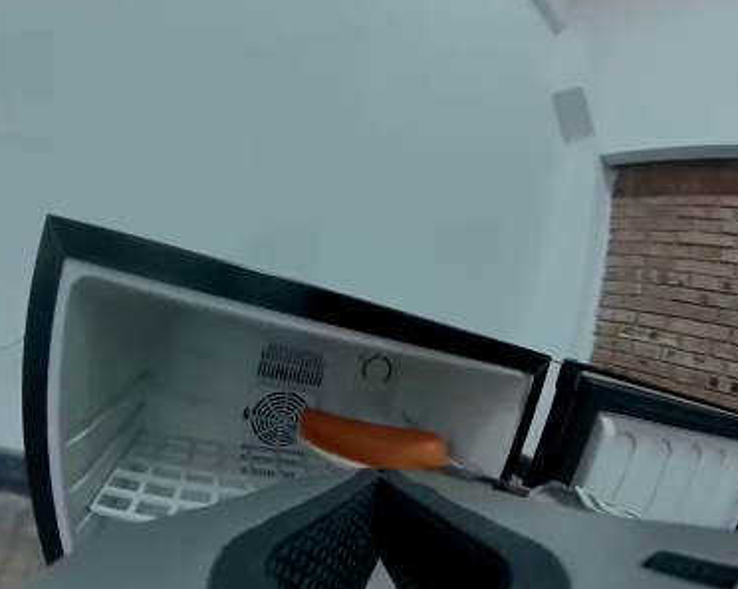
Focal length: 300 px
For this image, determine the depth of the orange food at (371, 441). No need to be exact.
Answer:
Approximately 291 mm
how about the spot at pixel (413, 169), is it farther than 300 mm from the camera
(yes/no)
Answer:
Yes
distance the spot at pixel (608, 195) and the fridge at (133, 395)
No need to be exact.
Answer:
Approximately 1679 mm
